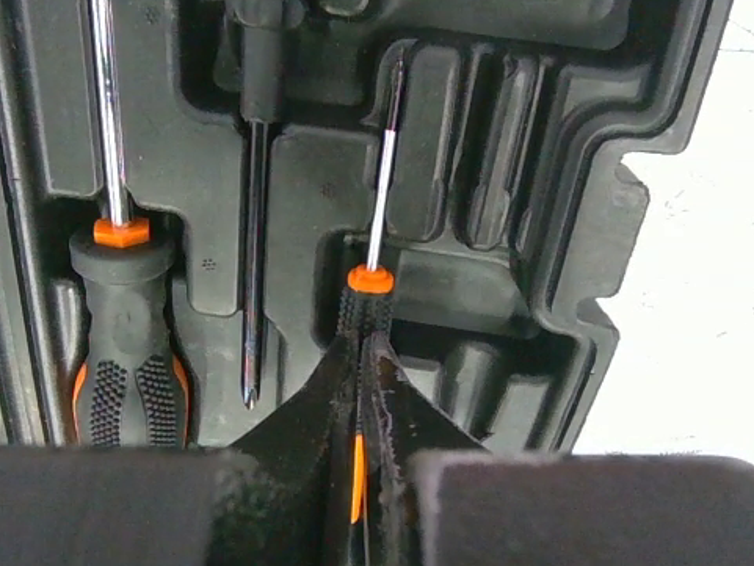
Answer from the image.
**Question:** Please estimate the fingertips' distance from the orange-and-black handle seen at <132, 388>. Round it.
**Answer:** The fingertips are 6 centimeters from the orange-and-black handle seen at <132, 388>.

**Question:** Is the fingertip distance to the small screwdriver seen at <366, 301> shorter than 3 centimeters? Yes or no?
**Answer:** Yes.

